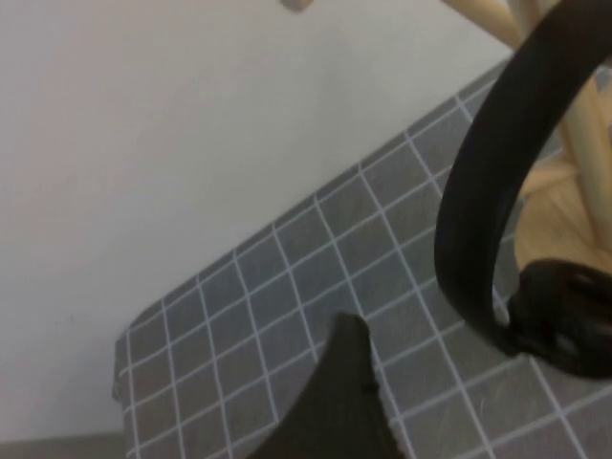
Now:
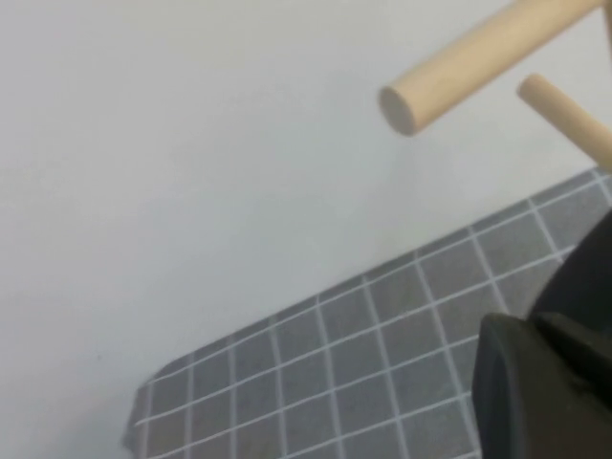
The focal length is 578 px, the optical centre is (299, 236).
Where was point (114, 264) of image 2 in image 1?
[66, 224]
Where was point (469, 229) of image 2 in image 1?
[405, 133]
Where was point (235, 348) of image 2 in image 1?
[203, 286]
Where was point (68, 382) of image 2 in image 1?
[46, 348]
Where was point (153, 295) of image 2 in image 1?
[112, 249]
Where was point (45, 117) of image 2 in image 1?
out of view
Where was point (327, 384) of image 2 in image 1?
[295, 303]
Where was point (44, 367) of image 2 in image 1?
[19, 337]
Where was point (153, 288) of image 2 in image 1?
[111, 241]
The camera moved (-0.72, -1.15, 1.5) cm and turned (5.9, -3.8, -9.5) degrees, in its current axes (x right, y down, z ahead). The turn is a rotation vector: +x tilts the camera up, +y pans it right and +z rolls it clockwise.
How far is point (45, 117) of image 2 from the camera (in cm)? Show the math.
Match in image 1: out of view, so can't triangulate
Depth ~ 38.4 cm
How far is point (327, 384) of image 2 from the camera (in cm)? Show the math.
Match in image 1: (295, 303)
Lens distortion: small
Corrected for the turn = (295, 303) rotated by (-5.9, 3.8, 9.5) degrees = (317, 366)
Shift in y = 366 - 384 = -18 px
Pixels from centre = 366 - 236 = 130 px
Depth = (focal length * move down - pixels from centre * move ahead) / shift = (578 * (-1.15) - 130 * 1.5) / (-18) = (-664.7 - 195) / (-18) = -859.7 / (-18) = 47.8 cm
